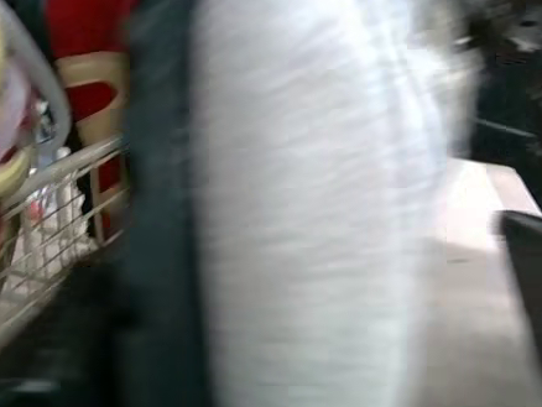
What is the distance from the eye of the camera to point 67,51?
0.17m

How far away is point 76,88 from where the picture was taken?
0.18m

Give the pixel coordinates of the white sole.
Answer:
(313, 220)

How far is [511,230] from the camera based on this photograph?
3.65 inches

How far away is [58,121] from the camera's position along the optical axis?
175 mm

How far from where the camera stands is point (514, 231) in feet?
0.30

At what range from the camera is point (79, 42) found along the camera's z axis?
0.17m
